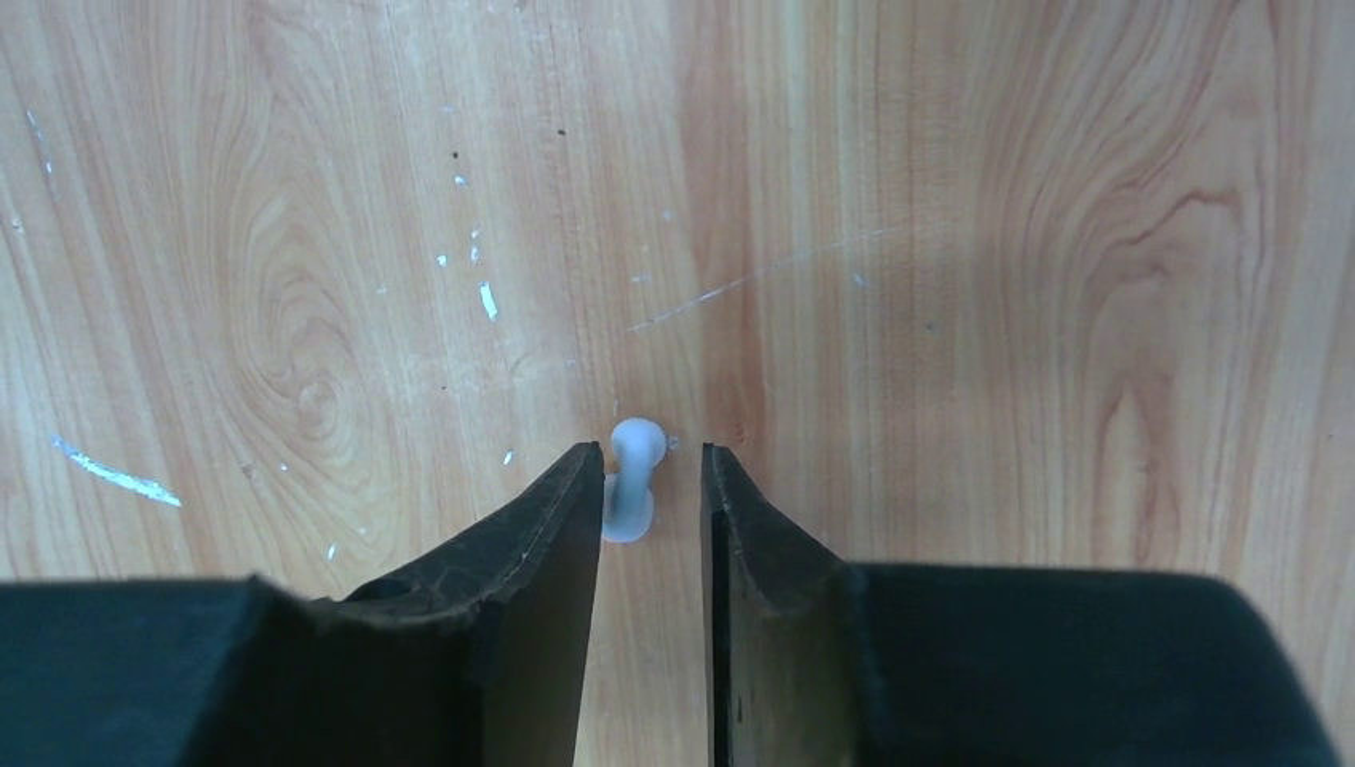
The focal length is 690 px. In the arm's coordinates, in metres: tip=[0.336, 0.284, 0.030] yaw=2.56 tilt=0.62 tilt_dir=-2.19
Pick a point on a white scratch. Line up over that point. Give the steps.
White scratch: pixel (106, 472)
Spot straight below the gripper: (644, 441)
Error right in the picture: about -0.136 m
Error up in the picture: about -0.008 m
Picture right, in the arm's axes = (cos(yaw), sin(yaw)) = (cos(2.56), sin(2.56)) = (-0.836, 0.549)
Picture up, in the arm's axes = (-sin(yaw), cos(yaw)) = (-0.549, -0.836)
Move = error right * picture right + error up * picture up = -0.136 * (-0.836, 0.549) + (-0.008) * (-0.549, -0.836) = (0.118, -0.068) m
Goal = tip + move = (0.336, 0.284) + (0.118, -0.068) = (0.454, 0.216) m
Length of the move = sqrt(0.118^2 + (-0.068)^2) = 0.136 m
Lined up already (within 0.02 m)? 0.136 >= 0.02, so no
